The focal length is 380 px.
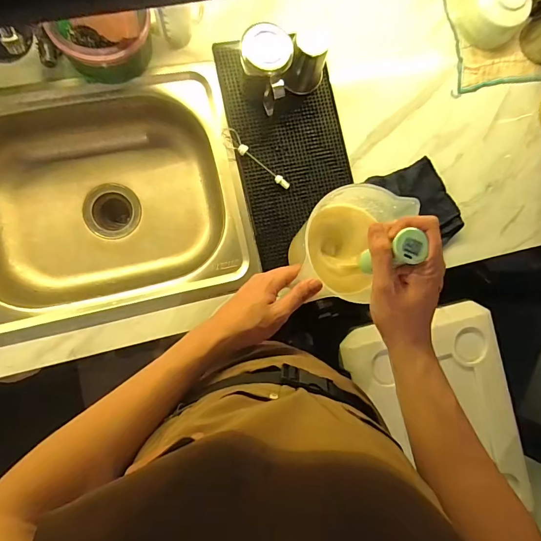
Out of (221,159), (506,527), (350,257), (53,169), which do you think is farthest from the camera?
(53,169)

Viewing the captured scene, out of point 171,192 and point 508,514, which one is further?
point 171,192

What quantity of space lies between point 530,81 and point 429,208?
1.090ft

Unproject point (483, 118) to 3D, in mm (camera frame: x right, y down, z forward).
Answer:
(407, -290, 724)

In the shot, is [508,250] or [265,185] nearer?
[265,185]

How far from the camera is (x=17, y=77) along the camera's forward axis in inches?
23.44

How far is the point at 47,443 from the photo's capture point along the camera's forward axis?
1.095 ft

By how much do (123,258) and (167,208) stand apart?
0.436 feet

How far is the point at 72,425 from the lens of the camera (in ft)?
1.139

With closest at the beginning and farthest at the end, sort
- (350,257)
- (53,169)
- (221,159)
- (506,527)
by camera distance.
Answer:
(506,527)
(350,257)
(221,159)
(53,169)

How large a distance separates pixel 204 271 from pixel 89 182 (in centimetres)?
30.9

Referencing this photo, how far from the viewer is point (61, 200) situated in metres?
0.725

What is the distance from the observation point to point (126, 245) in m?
0.759

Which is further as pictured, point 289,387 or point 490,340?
point 490,340

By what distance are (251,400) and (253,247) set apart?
14.22 inches

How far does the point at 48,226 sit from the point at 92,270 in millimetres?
113

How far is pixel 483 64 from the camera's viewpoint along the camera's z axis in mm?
722

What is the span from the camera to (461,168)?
71.5cm

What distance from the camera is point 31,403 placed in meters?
0.846

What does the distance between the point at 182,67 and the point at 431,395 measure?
2.070 feet

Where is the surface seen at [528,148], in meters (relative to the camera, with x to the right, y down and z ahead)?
(0.503, -0.238, 0.738)

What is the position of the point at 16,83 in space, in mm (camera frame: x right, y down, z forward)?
(-402, -296, 601)

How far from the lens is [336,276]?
1.829 feet
